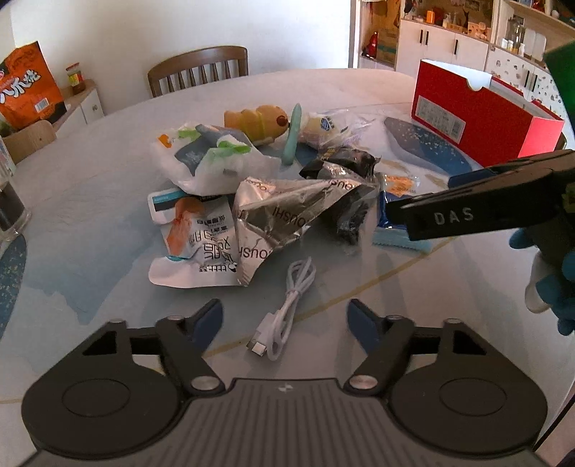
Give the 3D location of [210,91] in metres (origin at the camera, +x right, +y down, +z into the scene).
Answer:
(-0.161, -0.315, 0.500)

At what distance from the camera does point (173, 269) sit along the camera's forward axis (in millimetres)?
174

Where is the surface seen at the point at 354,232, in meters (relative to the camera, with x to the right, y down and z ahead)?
(0.055, -0.005, 0.209)

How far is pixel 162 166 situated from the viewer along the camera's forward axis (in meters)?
0.232

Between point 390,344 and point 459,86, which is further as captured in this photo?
point 459,86

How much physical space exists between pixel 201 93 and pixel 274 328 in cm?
52.5

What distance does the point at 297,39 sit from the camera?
1073 millimetres

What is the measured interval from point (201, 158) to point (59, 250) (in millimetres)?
188

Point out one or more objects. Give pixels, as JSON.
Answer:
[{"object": "white cable", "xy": [286, 307]}]

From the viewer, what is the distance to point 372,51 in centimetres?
235.9

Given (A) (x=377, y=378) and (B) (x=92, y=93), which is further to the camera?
(B) (x=92, y=93)

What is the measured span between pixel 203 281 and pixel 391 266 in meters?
0.138

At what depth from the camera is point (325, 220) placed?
0.731 ft

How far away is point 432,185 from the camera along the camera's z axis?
10.39 inches

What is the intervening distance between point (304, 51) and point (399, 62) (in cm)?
166.7

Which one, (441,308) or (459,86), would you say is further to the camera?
(459,86)

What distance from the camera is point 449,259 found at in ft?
0.649

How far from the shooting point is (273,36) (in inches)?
40.28
